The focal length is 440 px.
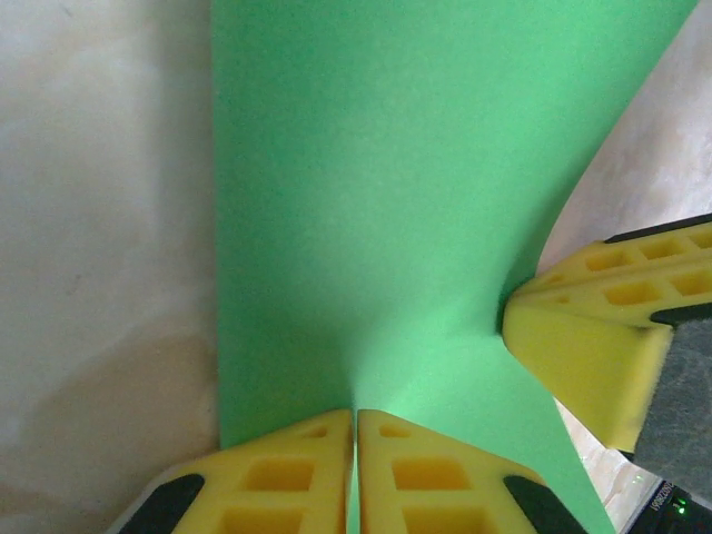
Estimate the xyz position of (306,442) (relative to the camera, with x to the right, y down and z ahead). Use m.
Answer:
(-0.007, 0.029, 0.075)

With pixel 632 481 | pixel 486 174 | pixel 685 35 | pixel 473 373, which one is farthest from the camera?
pixel 632 481

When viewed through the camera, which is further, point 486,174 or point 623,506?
point 623,506

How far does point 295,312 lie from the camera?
7.4 cm

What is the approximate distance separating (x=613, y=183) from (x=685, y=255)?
50mm

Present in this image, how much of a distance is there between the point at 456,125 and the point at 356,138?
0.084 ft

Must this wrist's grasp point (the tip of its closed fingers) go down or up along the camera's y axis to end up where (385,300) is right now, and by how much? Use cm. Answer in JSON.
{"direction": "up", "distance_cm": 2.8}

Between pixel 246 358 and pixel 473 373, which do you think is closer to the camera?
pixel 246 358

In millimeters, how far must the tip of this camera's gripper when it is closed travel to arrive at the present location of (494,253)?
54

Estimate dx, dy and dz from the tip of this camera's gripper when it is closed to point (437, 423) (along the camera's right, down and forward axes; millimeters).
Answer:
(22, 5, 20)

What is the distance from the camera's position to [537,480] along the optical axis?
0.064 meters

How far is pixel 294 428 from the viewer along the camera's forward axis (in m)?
0.080

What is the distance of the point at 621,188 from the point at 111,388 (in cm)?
16.2

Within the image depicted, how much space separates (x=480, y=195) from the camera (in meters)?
0.097

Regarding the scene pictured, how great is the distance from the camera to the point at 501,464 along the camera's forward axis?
6.8cm

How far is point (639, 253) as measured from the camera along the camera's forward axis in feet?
0.370

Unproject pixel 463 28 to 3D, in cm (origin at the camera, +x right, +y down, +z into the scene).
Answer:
(2.1, -4.4, 7.9)

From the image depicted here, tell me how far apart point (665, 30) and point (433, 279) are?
0.116m

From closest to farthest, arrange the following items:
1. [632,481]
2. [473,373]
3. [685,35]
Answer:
[473,373], [685,35], [632,481]

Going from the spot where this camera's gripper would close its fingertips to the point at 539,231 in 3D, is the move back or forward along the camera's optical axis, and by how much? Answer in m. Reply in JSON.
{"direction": "forward", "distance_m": 0.026}

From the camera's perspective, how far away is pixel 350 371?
87mm

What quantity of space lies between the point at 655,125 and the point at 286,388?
16.0cm

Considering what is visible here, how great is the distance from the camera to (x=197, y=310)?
0.065 meters

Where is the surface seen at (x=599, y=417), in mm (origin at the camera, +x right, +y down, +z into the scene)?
(56, 33, 97)

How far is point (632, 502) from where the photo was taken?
0.311 meters

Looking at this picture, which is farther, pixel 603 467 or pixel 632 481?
pixel 632 481
